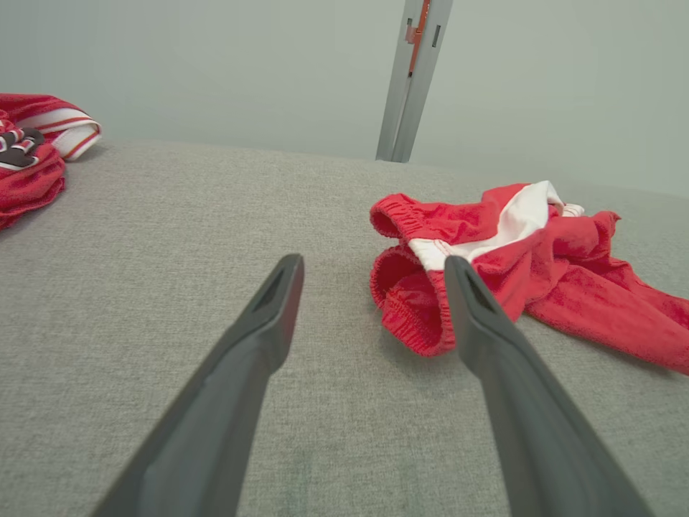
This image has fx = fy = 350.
Is the surface at x=321, y=284 nearer to the point the photo was taken from than the surface at x=328, y=141?
A. Yes B. No
Answer:
A
Calculate the distance from the surface at x=471, y=117 to the surface at x=387, y=373.
A. 0.65 m B. 0.33 m
Answer:
A
Find the depth of the surface at x=466, y=390.
A. 0.13 m B. 0.20 m
Answer:
B
When you look at this picture and think about how far things are from the camera, which would you say is nearer, the surface at x=471, y=117 or the surface at x=235, y=404?
A. the surface at x=235, y=404 B. the surface at x=471, y=117
Answer:
A
What's the camera's distance to the surface at x=387, y=373?
A. 0.20 m B. 0.02 m C. 0.05 m D. 0.10 m
Answer:
A
